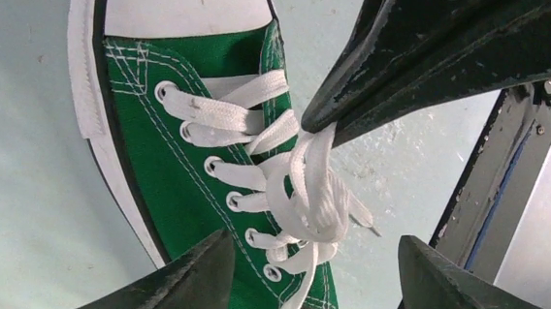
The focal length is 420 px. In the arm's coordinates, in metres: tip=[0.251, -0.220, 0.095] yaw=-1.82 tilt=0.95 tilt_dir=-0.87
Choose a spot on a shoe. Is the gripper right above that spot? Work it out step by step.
Shoe: at (203, 150)
Where the gripper would land: (304, 239)
Offset right in the image ≈ -0.018 m
Offset up in the image ≈ 0.030 m
Image right, in the arm's axes = (cos(yaw), sin(yaw)) = (cos(-1.82), sin(-1.82)) = (-0.247, -0.969)
Image up, in the arm's axes = (-sin(yaw), cos(yaw)) = (0.969, -0.247)
Move = offset right × image right + offset up × image up = -0.018 × (-0.247, -0.969) + 0.030 × (0.969, -0.247) = (0.034, 0.010) m
New position = tip + move = (0.251, -0.220) + (0.034, 0.010) = (0.285, -0.210) m
Distance to move = √(0.034² + 0.010²) = 0.035 m
Lined up (within 0.02 m)? 0.035 ≥ 0.02, so no
